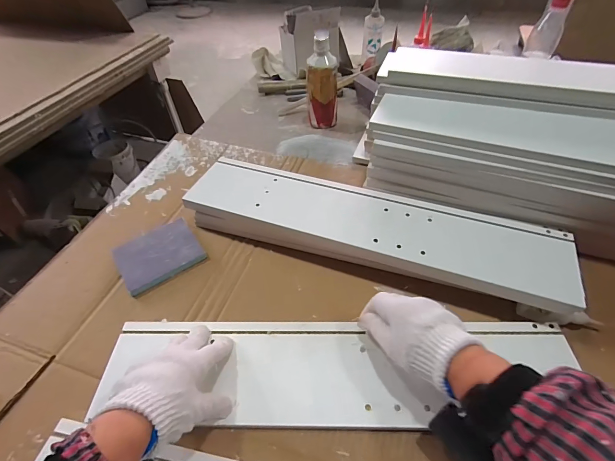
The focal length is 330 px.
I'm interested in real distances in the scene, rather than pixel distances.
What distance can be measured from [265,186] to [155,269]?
21.2cm

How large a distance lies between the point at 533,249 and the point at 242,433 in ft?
1.397

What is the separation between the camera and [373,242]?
1.481 ft

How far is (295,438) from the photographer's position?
351 millimetres

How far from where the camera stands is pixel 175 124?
5.392 feet

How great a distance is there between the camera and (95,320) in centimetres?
45.9

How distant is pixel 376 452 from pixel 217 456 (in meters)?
0.165

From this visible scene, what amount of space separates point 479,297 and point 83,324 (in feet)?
1.801

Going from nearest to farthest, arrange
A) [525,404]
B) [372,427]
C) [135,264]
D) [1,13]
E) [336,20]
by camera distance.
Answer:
[525,404] < [372,427] < [135,264] < [336,20] < [1,13]

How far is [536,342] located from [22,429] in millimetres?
613

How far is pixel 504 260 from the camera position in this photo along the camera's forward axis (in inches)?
16.93

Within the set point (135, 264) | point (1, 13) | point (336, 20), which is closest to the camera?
point (135, 264)

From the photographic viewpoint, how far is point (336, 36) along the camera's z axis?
2.925ft

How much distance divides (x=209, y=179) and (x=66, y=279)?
0.266m

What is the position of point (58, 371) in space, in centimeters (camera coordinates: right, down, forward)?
(-31.4, 17.8, 41.1)

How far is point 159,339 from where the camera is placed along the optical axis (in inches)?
16.28

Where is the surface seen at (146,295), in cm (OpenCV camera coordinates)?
(-23.9, 9.6, 48.5)

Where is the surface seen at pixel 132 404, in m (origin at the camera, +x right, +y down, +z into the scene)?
(-0.144, 0.142, 0.267)

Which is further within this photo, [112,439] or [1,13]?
[1,13]

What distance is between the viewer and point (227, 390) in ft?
1.226

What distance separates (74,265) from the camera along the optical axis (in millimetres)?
518

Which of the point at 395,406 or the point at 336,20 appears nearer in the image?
the point at 395,406

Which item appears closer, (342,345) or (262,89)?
(342,345)
